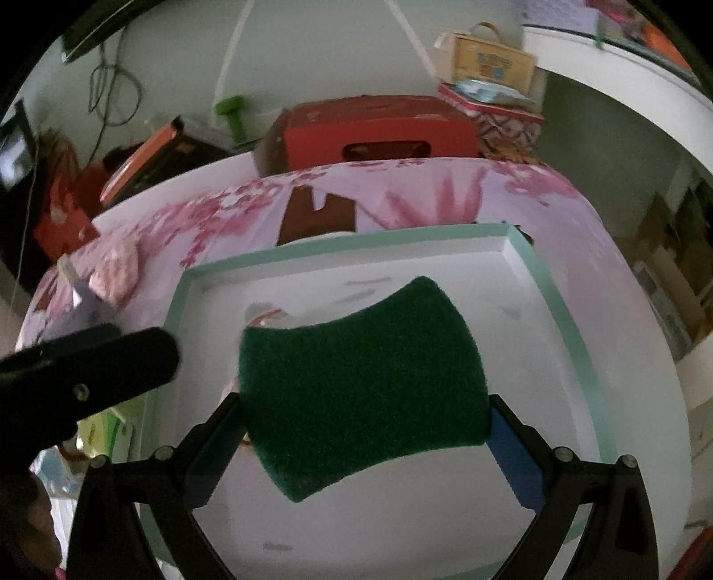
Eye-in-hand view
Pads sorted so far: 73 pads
Check if the white tray @ (558,303) is closer to camera than the red box @ (379,130). Return a boolean. Answer: True
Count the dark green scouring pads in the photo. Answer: one
The bedsheet @ (558,209) further away than the scouring sponge @ (362,391)? Return a boolean. Answer: True
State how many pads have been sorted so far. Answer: 73 pads
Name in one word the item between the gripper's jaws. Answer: sponge
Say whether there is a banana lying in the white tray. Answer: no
